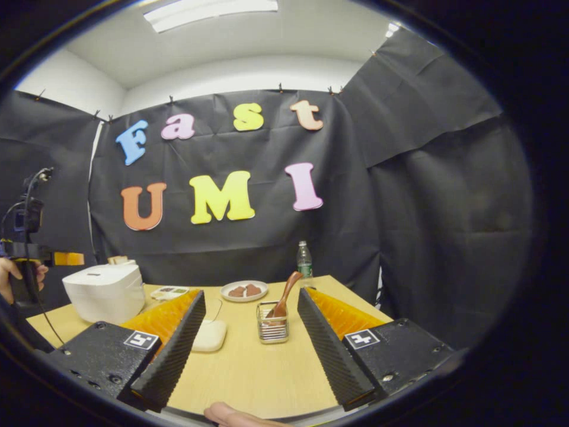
- Need depth of point [320, 85] from the camera.
1) 472.5 centimetres
2) 123.1 centimetres
3) 62.9 centimetres
4) 241.2 centimetres
- 2
- From this vantage point, how far off is point [381, 124]?
1) 90.0 centimetres
2) 194.3 centimetres
- 1
- Please compute the straight-line distance between point [207, 354] and point [313, 330].
1) 41.3 centimetres
2) 22.5 centimetres
3) 139.5 centimetres
4) 75.9 centimetres
- 1
- Which is at a greater distance from the camera, point [242, 112] or point [207, 354]?
1) point [242, 112]
2) point [207, 354]
- 1
- What's the depth to point [222, 196]?
1) 11.2 centimetres
2) 48.8 centimetres
3) 23.4 centimetres
4) 101.9 centimetres
- 4
